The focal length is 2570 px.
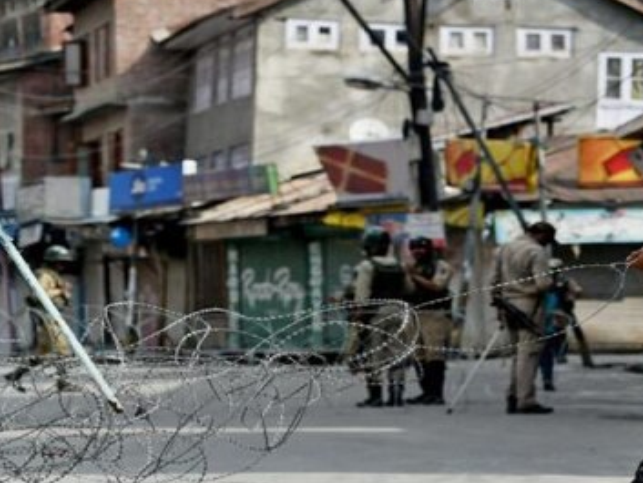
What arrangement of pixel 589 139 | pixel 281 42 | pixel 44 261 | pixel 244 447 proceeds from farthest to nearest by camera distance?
pixel 281 42 → pixel 589 139 → pixel 44 261 → pixel 244 447

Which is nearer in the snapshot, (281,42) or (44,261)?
(44,261)

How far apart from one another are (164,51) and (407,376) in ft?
130

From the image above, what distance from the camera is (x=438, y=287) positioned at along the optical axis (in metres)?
22.5

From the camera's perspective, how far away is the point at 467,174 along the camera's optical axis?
4455cm

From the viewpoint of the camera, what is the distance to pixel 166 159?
63755 millimetres

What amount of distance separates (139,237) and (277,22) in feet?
21.6

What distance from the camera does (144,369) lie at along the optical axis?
1095cm

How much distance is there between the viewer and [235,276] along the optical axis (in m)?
55.8

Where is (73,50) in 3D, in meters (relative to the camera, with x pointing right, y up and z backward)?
(-6.51, 5.03, -67.52)

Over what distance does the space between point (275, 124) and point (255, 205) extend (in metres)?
4.19

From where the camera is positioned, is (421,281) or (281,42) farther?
(281,42)

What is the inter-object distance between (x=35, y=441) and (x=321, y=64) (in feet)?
151

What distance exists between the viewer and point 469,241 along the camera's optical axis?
43455mm

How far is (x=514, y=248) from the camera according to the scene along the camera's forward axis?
2072 centimetres

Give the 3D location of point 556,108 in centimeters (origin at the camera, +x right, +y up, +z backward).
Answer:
(466, 264, -5129)

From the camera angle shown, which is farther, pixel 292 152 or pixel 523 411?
pixel 292 152

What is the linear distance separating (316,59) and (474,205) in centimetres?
1469

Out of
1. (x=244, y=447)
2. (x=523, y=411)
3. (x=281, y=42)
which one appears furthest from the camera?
(x=281, y=42)

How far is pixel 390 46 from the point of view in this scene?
56.9 meters

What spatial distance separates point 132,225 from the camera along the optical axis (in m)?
58.6

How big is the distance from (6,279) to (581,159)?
66.8 ft

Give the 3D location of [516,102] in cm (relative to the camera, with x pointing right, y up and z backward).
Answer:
(424, 301, -5616)
